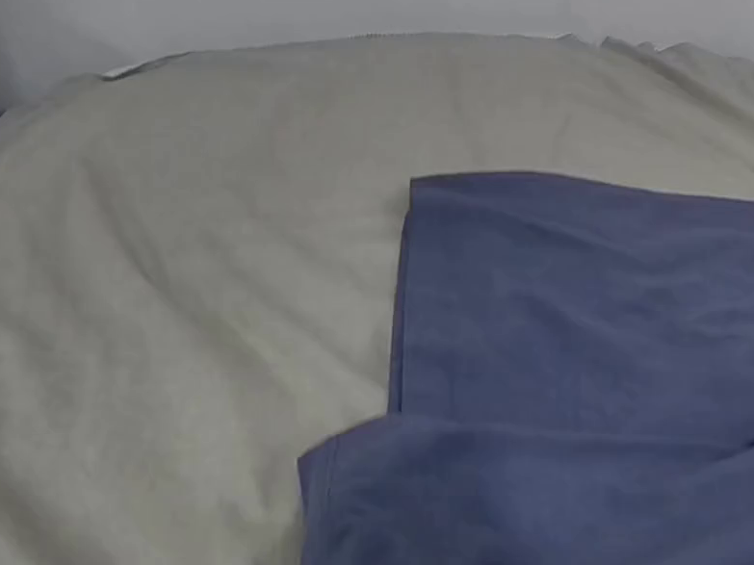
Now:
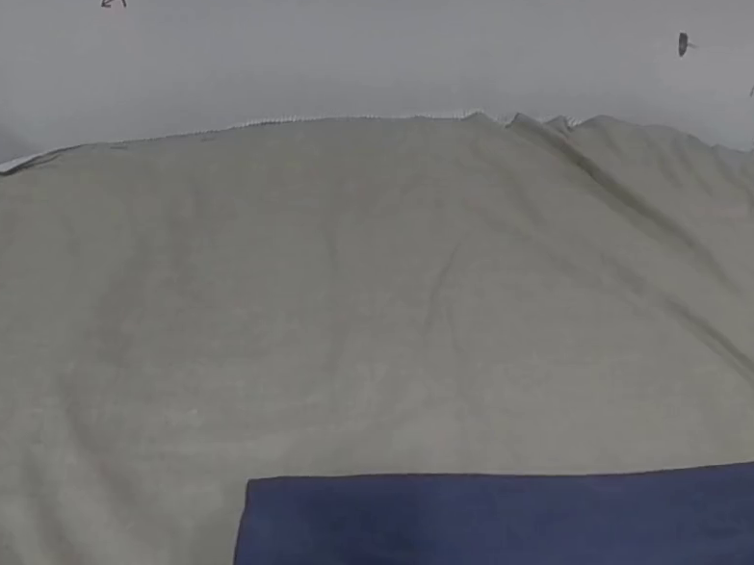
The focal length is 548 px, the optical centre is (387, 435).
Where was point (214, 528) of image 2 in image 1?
[392, 268]
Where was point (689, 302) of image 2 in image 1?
out of view
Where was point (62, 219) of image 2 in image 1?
[190, 98]
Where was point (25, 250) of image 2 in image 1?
[159, 118]
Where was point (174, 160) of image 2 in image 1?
[290, 58]
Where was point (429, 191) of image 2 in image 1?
[536, 82]
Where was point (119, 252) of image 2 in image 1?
[258, 114]
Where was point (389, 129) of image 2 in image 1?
[490, 41]
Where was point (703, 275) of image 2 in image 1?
out of view
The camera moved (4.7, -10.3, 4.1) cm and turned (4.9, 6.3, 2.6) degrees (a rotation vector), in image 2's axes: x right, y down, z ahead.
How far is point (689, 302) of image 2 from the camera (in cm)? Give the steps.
Match in image 1: out of view, so can't triangulate
Depth by eye ~ 36.7 cm
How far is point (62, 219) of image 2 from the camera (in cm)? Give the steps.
Match in image 1: (190, 98)
Lens distortion: too large to triangulate
Depth by eye ~ 50.3 cm
